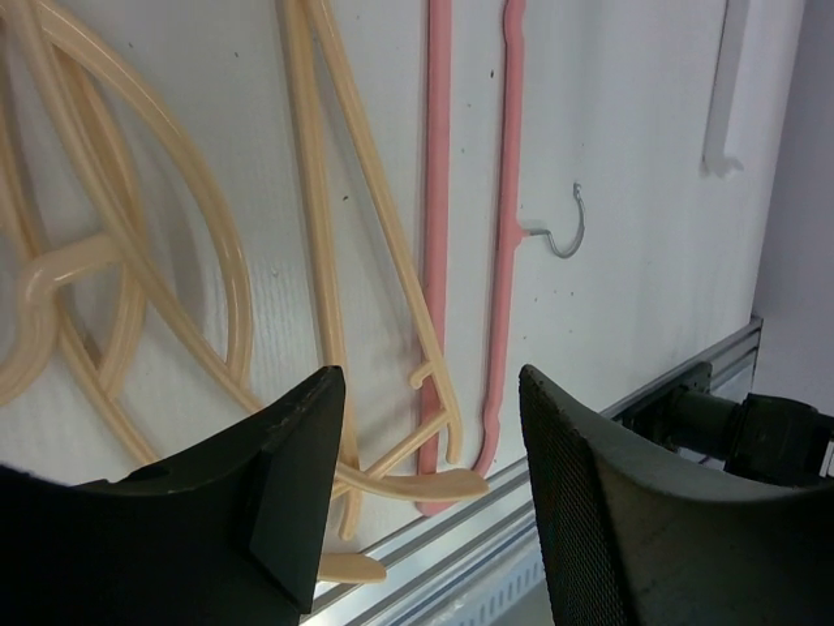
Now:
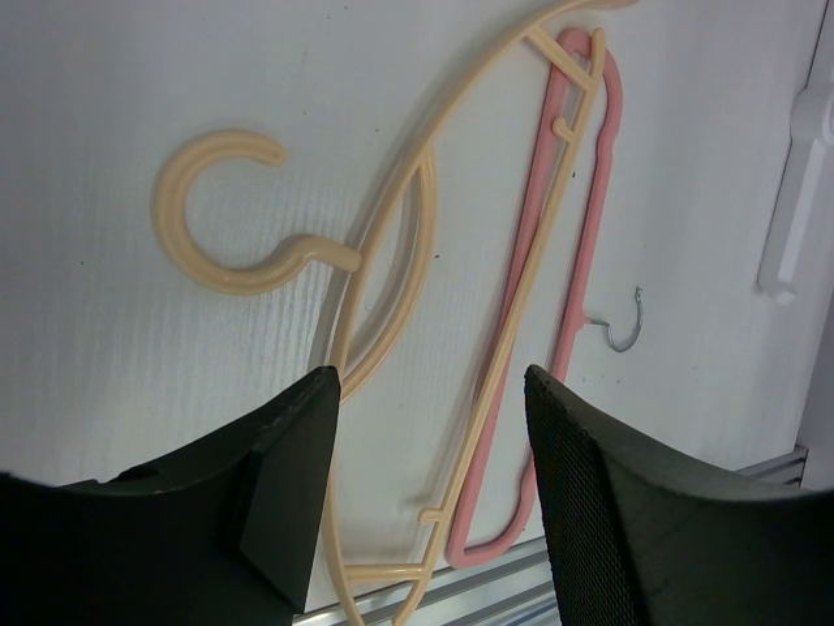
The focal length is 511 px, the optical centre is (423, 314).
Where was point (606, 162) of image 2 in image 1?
[520, 46]
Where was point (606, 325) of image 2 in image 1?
[547, 233]
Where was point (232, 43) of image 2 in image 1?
out of view
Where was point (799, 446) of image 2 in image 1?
[754, 317]
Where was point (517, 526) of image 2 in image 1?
[487, 459]
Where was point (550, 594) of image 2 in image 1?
[527, 514]
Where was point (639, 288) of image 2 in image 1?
[577, 184]
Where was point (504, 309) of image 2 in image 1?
[426, 237]
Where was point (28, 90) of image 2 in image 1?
out of view
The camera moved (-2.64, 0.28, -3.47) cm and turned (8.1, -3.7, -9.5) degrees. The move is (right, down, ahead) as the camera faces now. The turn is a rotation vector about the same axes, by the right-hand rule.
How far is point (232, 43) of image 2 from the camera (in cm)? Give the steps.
Match in image 1: out of view, so can't triangulate
Depth ≈ 19.5 cm
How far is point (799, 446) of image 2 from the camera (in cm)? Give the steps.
Match in image 1: (754, 317)
Lens distortion: small
With the camera's turn undone = (754, 317) rotated by (-8.1, 3.7, 9.5) degrees = (798, 453)
Disparity in y = 453 - 446 = 7 px, too small to triangulate
Depth ≈ 71.0 cm
